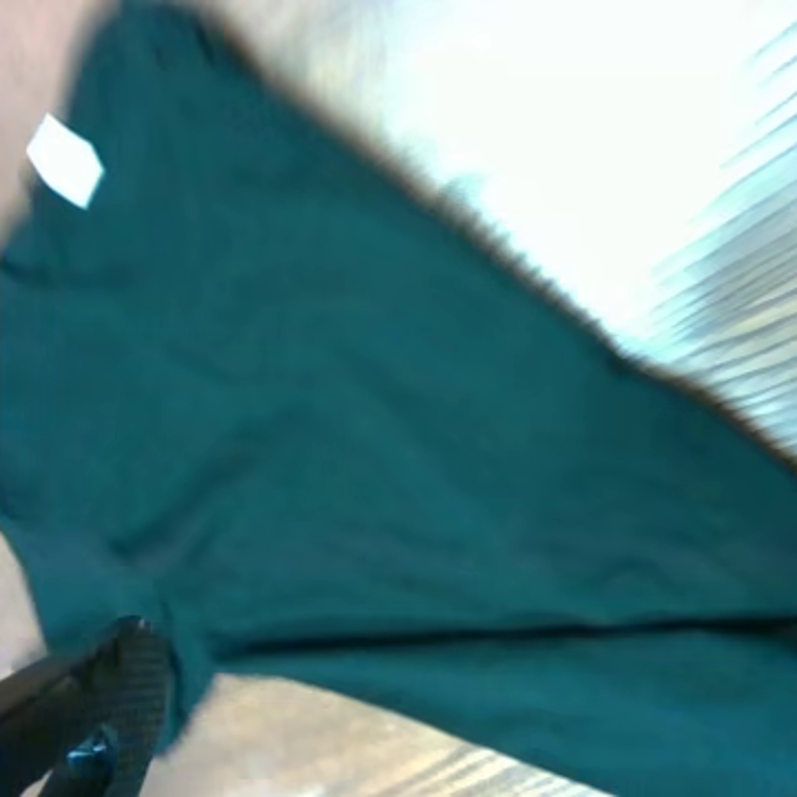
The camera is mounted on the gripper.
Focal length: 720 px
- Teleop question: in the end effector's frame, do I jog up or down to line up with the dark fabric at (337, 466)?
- down
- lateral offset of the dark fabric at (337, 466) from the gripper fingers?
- 9.5 cm left
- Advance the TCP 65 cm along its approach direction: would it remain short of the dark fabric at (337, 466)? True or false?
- false
